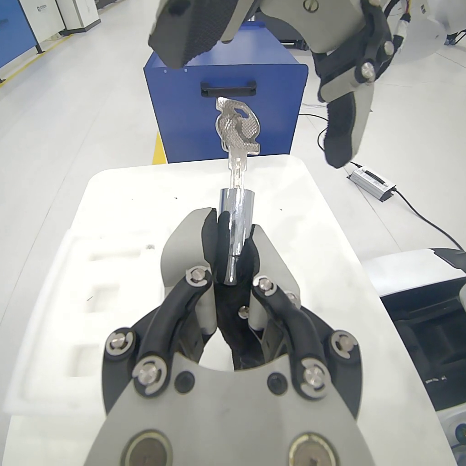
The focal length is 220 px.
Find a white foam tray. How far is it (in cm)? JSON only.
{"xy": [100, 284], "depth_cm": 36.4}
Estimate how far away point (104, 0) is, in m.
4.86
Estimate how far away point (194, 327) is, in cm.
8.5
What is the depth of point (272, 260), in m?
0.10
